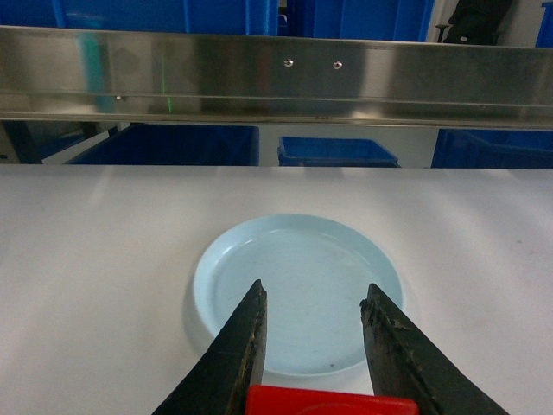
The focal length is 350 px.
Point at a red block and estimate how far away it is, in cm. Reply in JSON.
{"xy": [333, 402], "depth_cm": 6.2}
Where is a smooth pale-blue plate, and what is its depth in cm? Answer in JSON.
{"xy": [298, 295], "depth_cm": 31.2}
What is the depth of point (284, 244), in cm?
36.6
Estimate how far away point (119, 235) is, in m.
0.380
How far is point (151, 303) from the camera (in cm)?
30.2
